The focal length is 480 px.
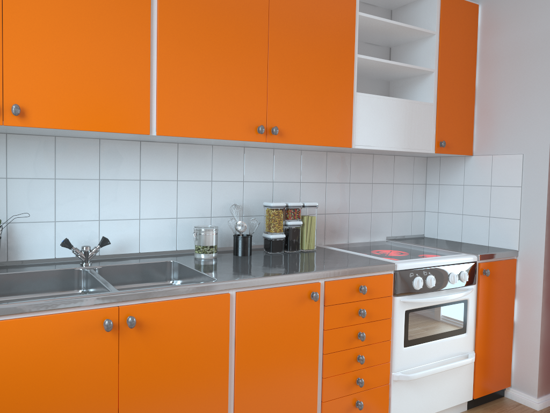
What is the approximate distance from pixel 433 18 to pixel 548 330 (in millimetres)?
1884

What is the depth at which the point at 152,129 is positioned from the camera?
1.93 metres

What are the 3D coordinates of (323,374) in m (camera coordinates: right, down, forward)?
(0.27, 0.74, 2.04)

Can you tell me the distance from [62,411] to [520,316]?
8.00 feet

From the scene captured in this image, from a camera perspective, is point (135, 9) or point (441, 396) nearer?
point (135, 9)

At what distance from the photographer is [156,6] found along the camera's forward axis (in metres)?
1.91

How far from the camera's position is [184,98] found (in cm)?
198

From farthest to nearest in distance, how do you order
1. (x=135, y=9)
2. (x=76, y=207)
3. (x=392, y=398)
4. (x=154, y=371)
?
(x=392, y=398) → (x=76, y=207) → (x=135, y=9) → (x=154, y=371)

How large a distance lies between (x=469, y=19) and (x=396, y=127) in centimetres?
89

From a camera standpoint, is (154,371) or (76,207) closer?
(154,371)

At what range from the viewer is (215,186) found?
247 cm

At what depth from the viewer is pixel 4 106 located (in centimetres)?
164

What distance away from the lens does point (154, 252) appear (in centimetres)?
231

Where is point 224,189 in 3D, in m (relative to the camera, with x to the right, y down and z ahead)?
(-0.19, -0.06, 2.49)

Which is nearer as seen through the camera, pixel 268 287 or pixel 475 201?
pixel 268 287

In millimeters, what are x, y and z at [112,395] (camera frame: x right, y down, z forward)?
(-490, 642, 1575)

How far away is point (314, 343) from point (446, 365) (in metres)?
0.83

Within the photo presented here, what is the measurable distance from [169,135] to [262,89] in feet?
1.64

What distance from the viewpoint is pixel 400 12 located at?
2977 mm

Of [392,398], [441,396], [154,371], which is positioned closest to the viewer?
[154,371]

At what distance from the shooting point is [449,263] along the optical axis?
7.94ft

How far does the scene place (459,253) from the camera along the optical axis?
2.58 meters

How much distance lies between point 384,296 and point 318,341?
41 centimetres
